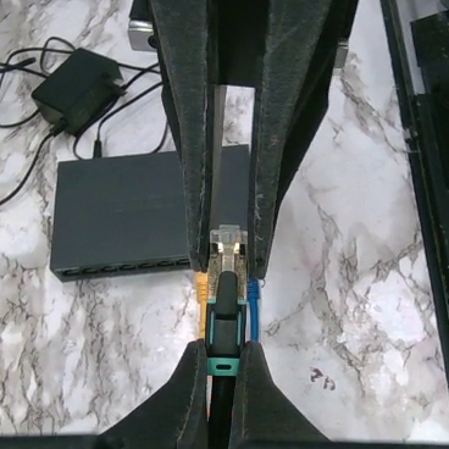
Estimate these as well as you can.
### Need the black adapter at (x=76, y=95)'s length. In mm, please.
80 mm

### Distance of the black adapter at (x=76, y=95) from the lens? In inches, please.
16.2 in

